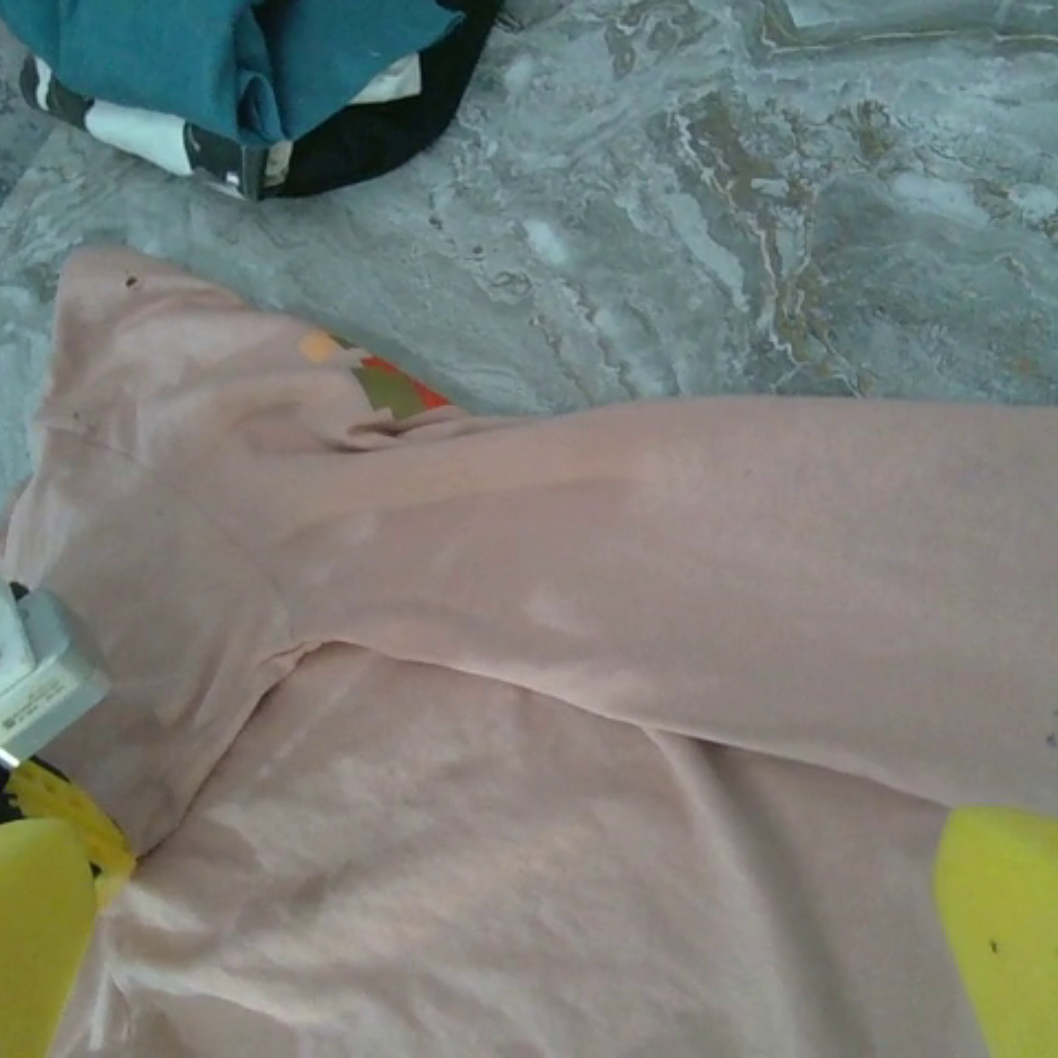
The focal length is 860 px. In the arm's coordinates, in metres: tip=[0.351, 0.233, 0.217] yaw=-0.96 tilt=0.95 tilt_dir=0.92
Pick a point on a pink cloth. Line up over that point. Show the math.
Pink cloth: pixel (536, 737)
Going straight down, the gripper lands at: (770, 906)
Offset right in the picture ≈ -0.072 m
Offset up in the picture ≈ 0.057 m
Picture right, in the arm's axes = (cos(yaw), sin(yaw)) = (cos(-0.96), sin(-0.96)) = (0.574, -0.819)
Picture up, in the arm's axes = (-sin(yaw), cos(yaw)) = (0.819, 0.574)
Move = offset right × picture right + offset up × picture up = -0.072 × (0.574, -0.819) + 0.057 × (0.819, 0.574) = (0.005, 0.092) m
Target = tip + move = (0.351, 0.233) + (0.005, 0.092) = (0.356, 0.325) m
Distance to move = √(0.005² + 0.092²) = 0.092 m
Lined up before moving (within 0.02 m)? 0.092 ≥ 0.02, so no
